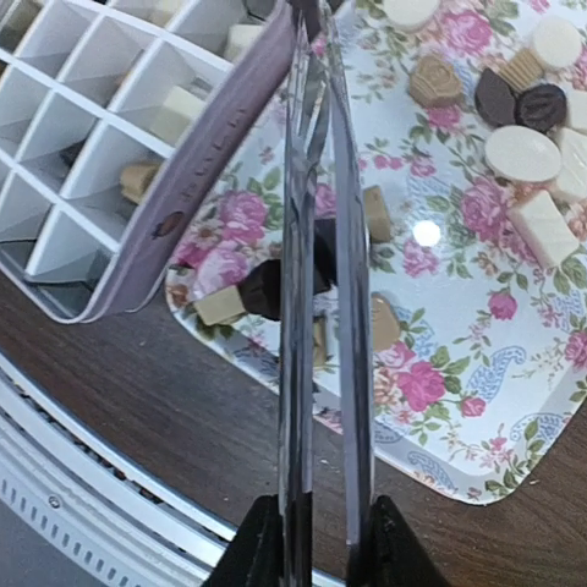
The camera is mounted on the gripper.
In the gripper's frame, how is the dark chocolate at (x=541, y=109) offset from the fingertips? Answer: The gripper should go 10.7 cm right, 10.0 cm up and 12.8 cm forward.
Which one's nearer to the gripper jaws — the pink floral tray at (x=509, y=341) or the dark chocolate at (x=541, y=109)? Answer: The pink floral tray is nearest.
